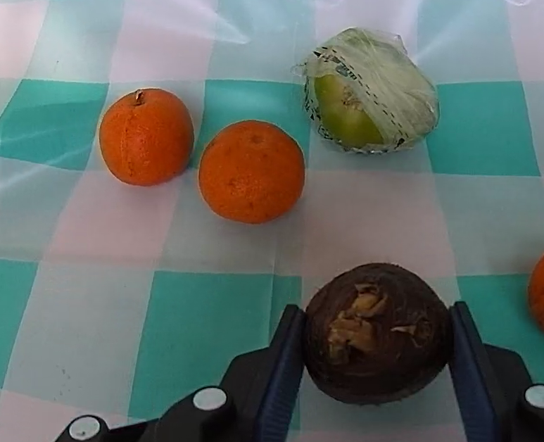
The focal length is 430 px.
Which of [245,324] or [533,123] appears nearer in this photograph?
[245,324]

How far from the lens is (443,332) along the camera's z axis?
0.103m

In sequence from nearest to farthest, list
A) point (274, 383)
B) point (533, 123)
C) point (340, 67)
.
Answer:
point (274, 383)
point (340, 67)
point (533, 123)

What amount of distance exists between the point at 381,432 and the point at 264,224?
0.091m

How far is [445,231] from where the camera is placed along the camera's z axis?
0.165 meters

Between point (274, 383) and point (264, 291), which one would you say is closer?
point (274, 383)

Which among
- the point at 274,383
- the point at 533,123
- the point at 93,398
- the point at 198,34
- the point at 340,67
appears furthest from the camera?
the point at 198,34

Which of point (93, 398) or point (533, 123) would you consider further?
point (533, 123)

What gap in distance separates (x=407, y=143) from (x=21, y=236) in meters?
0.181

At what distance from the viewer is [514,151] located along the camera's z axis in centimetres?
18.8

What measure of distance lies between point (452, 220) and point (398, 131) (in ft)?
0.142

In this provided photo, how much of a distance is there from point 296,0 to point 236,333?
0.584ft

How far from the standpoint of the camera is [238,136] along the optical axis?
16.0 centimetres

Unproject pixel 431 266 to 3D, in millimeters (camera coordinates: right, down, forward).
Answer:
(59, 17, 154)

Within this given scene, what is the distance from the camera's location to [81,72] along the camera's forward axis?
8.78 inches

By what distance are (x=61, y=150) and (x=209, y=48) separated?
97mm

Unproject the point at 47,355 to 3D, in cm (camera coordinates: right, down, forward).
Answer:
(-8.8, 4.9, 14.3)

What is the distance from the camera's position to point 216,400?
0.260ft

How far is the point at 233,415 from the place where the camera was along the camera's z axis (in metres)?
0.078

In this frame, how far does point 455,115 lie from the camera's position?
201 millimetres

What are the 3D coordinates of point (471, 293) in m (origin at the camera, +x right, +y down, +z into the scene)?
(0.072, 0.027, 0.145)

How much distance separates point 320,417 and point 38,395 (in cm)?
10.2

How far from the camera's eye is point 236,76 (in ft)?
0.731
